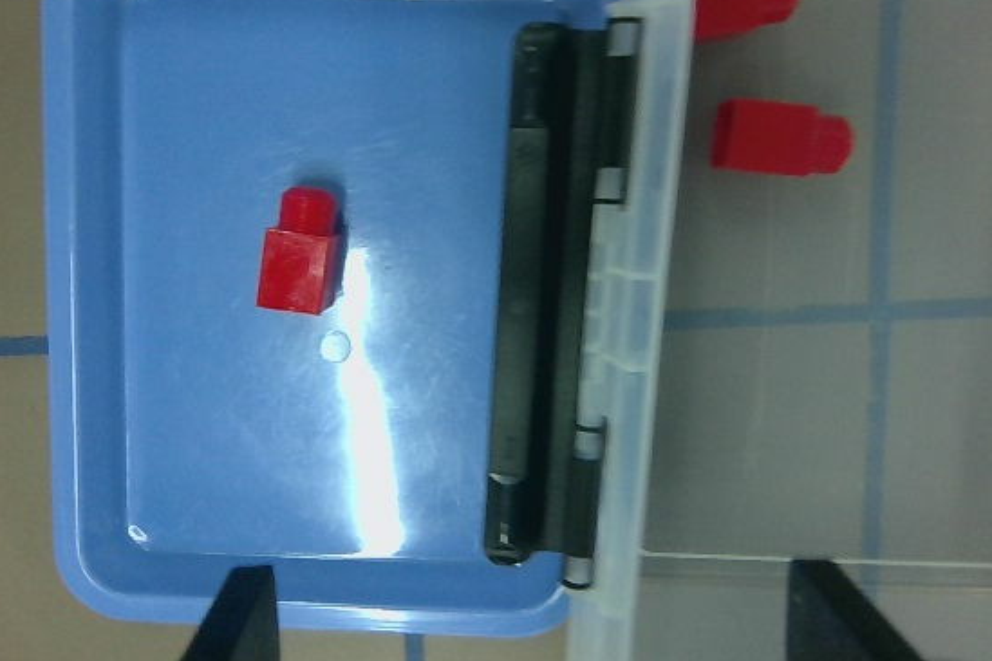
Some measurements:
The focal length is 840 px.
How far should the hand move laterally to line up with the black latch located at (548,295) (millimetres)? Use signs: + is right.
14
wrist view, how much up or down to line the jaws with the black latch located at (548,295) (millimetres)? Use signs: + is up.
40
How far forward of the tool tip is the blue tray located at (168,441), along the tool axis (millimetres)?
256
Does the blue tray located at (168,441) lie left or right of the jaws?
left
How far forward along the tool axis does the black latch located at (548,295) sit relative to the gripper's fingertips (millimetres)?
111
